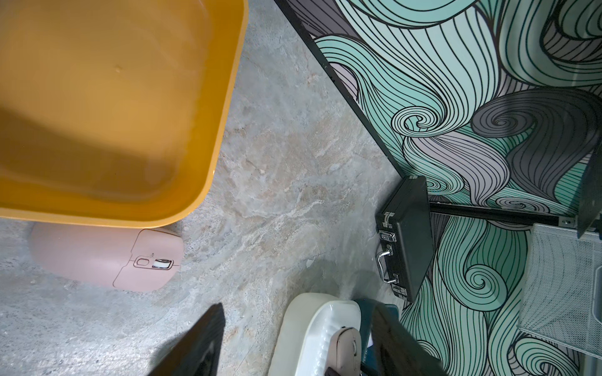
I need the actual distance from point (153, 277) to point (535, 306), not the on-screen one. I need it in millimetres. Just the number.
847
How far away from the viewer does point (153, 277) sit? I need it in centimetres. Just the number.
20.4
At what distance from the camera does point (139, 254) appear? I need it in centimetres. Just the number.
18.8
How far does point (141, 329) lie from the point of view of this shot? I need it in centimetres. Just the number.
22.3
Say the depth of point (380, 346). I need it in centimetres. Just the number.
8.4
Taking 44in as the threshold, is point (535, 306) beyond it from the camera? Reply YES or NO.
NO
